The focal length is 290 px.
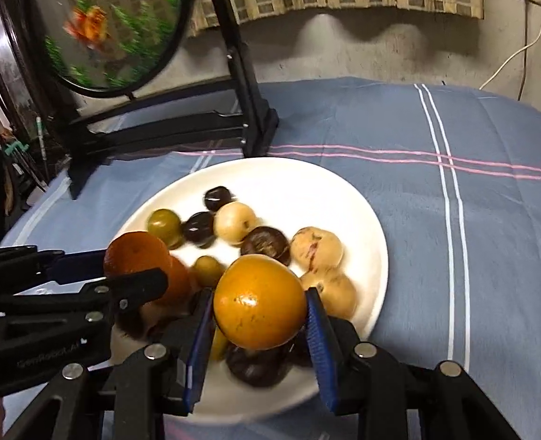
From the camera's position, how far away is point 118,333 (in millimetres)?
211

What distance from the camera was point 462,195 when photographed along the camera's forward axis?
230 mm

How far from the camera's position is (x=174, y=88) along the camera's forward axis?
13.38 inches

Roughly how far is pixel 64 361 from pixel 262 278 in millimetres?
80

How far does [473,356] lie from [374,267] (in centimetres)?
10.1

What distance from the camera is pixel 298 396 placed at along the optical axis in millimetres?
143

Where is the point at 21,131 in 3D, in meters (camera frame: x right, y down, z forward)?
(-1.561, -0.568, 1.250)

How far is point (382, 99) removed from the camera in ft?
1.215

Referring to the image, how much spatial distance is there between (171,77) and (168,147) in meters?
0.812

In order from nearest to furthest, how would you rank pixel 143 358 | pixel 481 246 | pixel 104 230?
pixel 143 358 < pixel 481 246 < pixel 104 230

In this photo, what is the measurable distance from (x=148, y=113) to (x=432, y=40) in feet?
2.731

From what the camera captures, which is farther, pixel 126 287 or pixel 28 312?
pixel 126 287

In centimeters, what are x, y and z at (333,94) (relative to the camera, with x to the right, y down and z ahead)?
(9.9, -19.3, 41.2)

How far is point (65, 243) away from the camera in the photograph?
33.9cm

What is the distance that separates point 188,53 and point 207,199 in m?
0.930

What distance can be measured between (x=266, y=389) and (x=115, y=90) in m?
0.409

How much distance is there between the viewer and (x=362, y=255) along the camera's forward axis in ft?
0.687

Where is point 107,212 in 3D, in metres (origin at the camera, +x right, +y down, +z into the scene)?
(-0.225, -0.011, 0.356)

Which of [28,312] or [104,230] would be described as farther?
[104,230]

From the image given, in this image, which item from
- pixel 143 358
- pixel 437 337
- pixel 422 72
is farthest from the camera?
pixel 422 72

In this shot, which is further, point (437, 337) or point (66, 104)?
point (66, 104)

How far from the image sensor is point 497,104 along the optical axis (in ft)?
1.023

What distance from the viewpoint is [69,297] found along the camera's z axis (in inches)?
3.75
